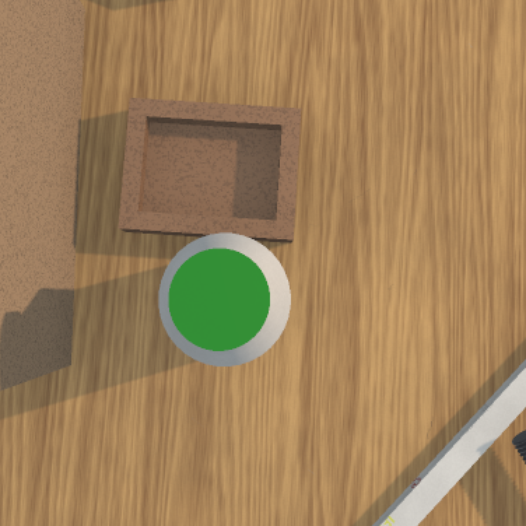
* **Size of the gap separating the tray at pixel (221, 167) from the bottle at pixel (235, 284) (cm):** 0.5
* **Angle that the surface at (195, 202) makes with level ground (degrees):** 0
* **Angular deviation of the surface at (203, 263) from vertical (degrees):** 90
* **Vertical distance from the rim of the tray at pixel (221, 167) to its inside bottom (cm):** 1.2
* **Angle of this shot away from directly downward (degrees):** 3
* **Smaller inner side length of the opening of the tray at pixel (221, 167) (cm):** 4.3
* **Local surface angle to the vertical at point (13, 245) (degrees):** 0
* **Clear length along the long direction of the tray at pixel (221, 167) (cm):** 6.2
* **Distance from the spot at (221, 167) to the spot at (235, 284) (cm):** 14.3
